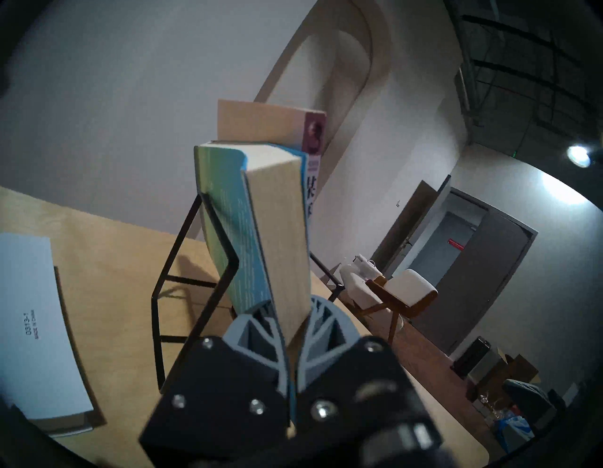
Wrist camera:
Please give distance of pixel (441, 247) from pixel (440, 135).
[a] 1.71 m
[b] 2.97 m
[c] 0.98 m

b

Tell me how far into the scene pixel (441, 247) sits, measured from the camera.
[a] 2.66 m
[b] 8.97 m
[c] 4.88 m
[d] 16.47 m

c

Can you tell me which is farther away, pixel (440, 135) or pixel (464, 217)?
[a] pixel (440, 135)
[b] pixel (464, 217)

b

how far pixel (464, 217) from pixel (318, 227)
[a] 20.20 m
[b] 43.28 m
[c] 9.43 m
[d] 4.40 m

d

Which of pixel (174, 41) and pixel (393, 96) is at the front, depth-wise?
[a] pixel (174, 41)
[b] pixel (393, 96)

a

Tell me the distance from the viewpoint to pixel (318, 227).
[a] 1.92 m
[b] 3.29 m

a

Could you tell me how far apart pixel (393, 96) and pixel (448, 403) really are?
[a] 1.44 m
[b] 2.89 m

b

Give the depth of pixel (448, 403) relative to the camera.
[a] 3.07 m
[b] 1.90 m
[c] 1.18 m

b

